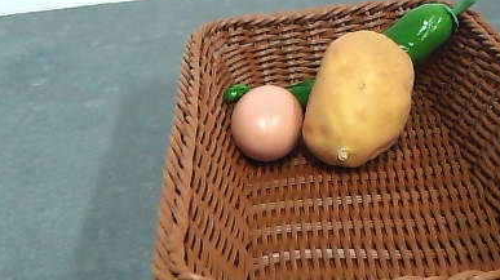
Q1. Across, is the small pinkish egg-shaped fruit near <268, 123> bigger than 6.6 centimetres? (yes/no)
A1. No.

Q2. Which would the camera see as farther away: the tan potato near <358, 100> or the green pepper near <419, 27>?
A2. green pepper

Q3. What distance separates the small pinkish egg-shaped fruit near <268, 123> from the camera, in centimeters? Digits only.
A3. 33.6

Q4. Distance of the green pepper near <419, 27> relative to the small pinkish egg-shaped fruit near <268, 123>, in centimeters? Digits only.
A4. 13.2

